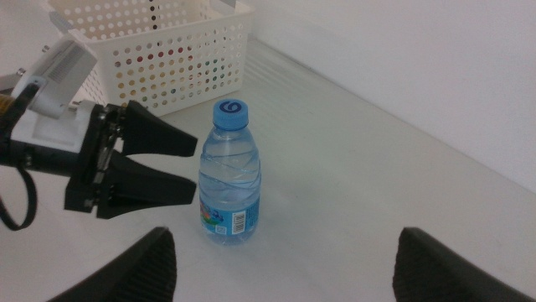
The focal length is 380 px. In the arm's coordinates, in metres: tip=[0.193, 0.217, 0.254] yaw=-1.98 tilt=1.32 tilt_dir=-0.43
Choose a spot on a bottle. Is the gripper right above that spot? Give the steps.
Bottle: pixel (230, 175)
Where the gripper would land: below the image
Offset right in the image ≈ -0.030 m
Offset up in the image ≈ 0.194 m
Image right, in the arm's axes = (cos(yaw), sin(yaw)) = (cos(-1.98), sin(-1.98)) = (-0.398, -0.917)
Image up, in the arm's axes = (-sin(yaw), cos(yaw)) = (0.917, -0.398)
Move = offset right × image right + offset up × image up = -0.030 × (-0.398, -0.917) + 0.194 × (0.917, -0.398) = (0.190, -0.050) m
New position = tip + move = (0.193, 0.217) + (0.190, -0.050) = (0.383, 0.167) m
Length of the move = √(0.190² + (-0.050)²) = 0.196 m
Lined up (within 0.02 m)? 0.196 ≥ 0.02, so no
